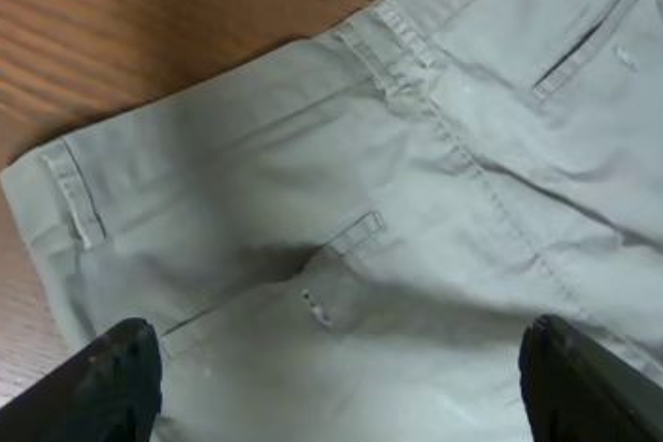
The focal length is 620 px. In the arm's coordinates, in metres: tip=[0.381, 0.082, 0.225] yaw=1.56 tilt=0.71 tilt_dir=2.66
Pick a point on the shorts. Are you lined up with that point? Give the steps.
Shorts: pixel (503, 157)
Where the gripper would land if lowered vertically: (171, 268)
Offset right in the image ≈ 0.194 m
Offset up in the image ≈ 0.066 m
Image right, in the arm's axes = (cos(yaw), sin(yaw)) = (cos(1.56), sin(1.56)) = (0.011, 1.000)
Image up, in the arm's axes = (-sin(yaw), cos(yaw)) = (-1.000, 0.011)
Move = offset right · image right + offset up · image up = 0.194 · (0.011, 1.000) + 0.066 · (-1.000, 0.011) = (-0.064, 0.195) m
New position = tip + move = (0.381, 0.082) + (-0.064, 0.195) = (0.317, 0.277) m
Distance to move = √((-0.064)² + 0.195²) = 0.205 m
Lined up (within 0.02 m)? 0.205 ≥ 0.02, so no
